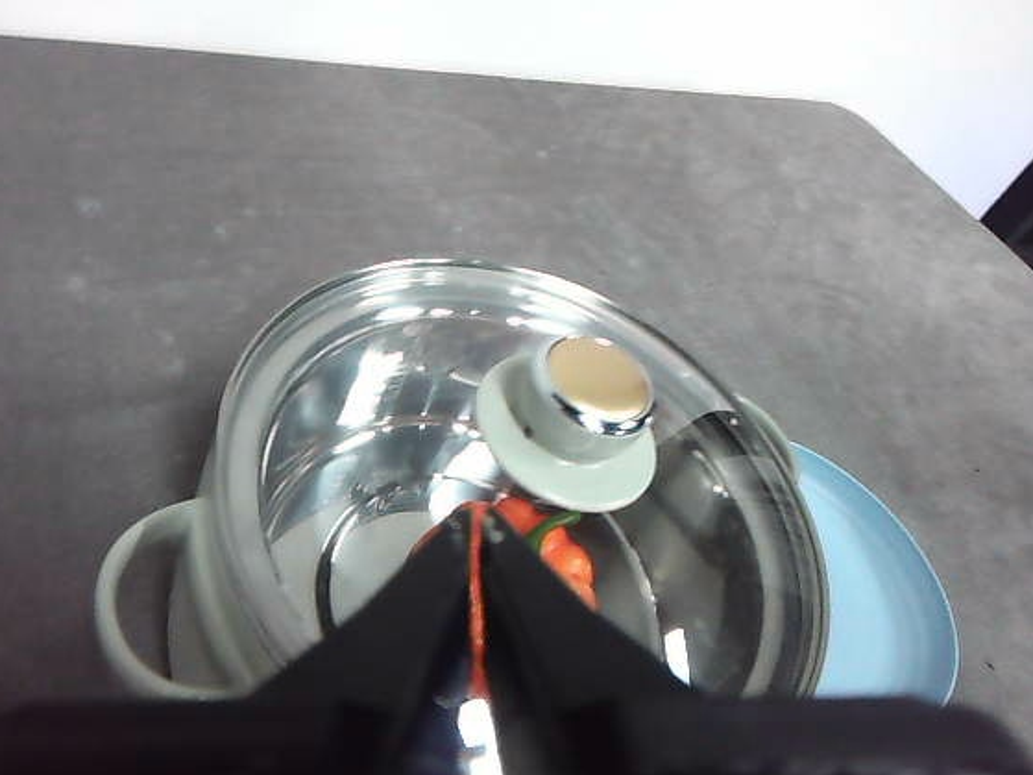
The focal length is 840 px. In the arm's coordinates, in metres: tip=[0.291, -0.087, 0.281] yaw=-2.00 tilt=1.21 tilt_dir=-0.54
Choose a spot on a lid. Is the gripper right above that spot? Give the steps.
Lid: at (370, 385)
Going straight down, the gripper lands: below the image
Gap right in the image ≈ -0.003 m
Gap up in the image ≈ 0.200 m
Image right, in the arm's axes = (cos(yaw), sin(yaw)) = (cos(-2.00), sin(-2.00)) = (-0.416, -0.909)
Image up, in the arm's axes = (-sin(yaw), cos(yaw)) = (0.909, -0.416)
Move = gap right × image right + gap up × image up = -0.003 × (-0.416, -0.909) + 0.200 × (0.909, -0.416) = (0.183, -0.080) m
Goal = tip + move = (0.291, -0.087) + (0.183, -0.080) = (0.474, -0.167) m
Distance to move = √(0.183² + (-0.080)²) = 0.200 m
Lined up (within 0.02 m)? 0.200 ≥ 0.02, so no
